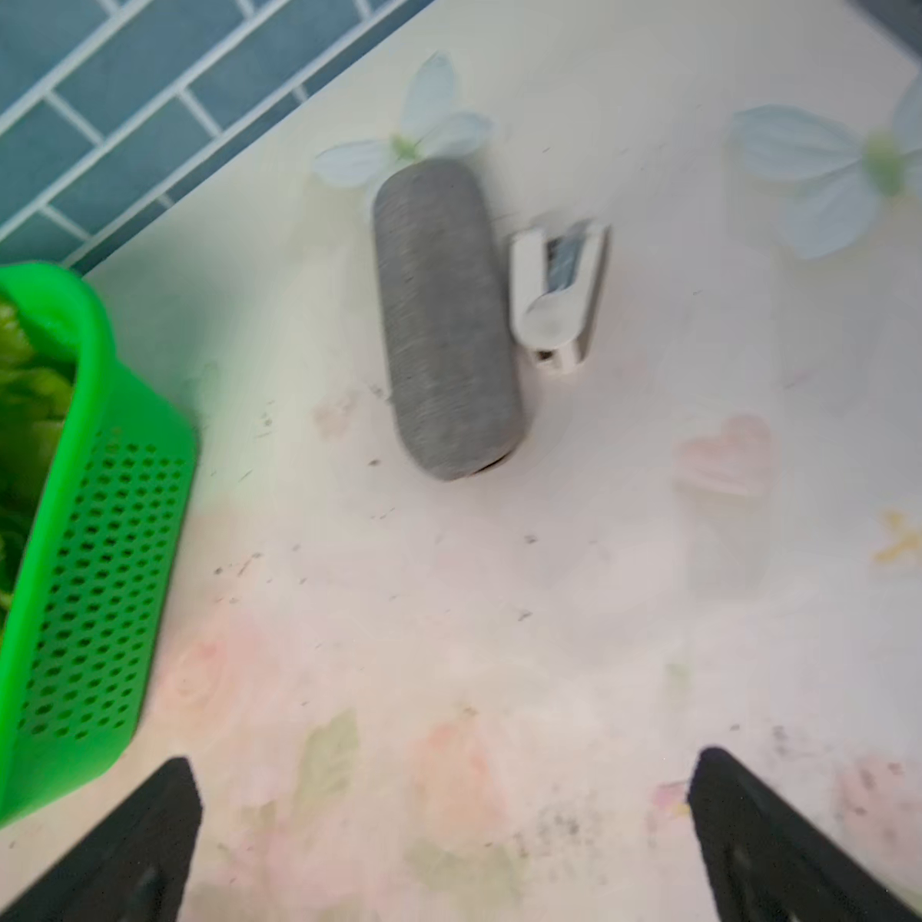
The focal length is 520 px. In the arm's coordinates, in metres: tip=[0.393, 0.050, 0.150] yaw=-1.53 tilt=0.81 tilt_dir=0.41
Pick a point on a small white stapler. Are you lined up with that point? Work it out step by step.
Small white stapler: pixel (556, 266)
Going straight down, the gripper lands at: (553, 699)
Offset right in the image: about 0.016 m
Offset up in the image: about 0.173 m
Image right, in the arm's axes = (cos(yaw), sin(yaw)) = (cos(-1.53), sin(-1.53)) = (0.041, -0.999)
Image up, in the arm's axes = (-sin(yaw), cos(yaw)) = (0.999, 0.041)
Move = offset right * image right + offset up * image up = 0.016 * (0.041, -0.999) + 0.173 * (0.999, 0.041) = (0.173, -0.009) m
New position = tip + move = (0.393, 0.050) + (0.173, -0.009) = (0.566, 0.041) m
Distance to move = sqrt(0.173^2 + (-0.009)^2) = 0.173 m
Lined up (within 0.02 m)? 0.173 >= 0.02, so no
